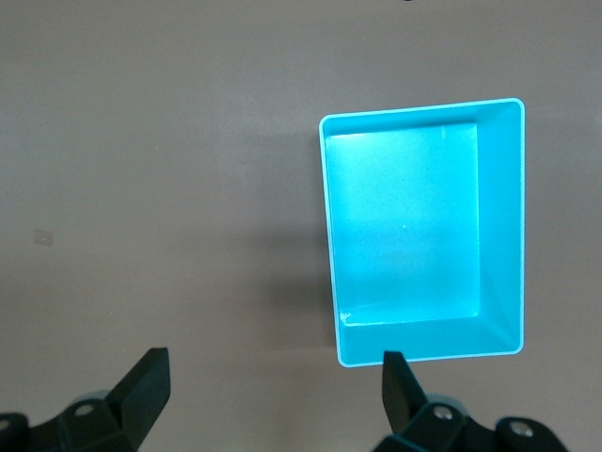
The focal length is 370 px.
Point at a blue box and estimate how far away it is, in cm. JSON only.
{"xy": [425, 181], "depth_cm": 53.1}
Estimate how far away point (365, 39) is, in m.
0.50
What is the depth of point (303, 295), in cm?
56.2
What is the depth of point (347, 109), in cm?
51.8
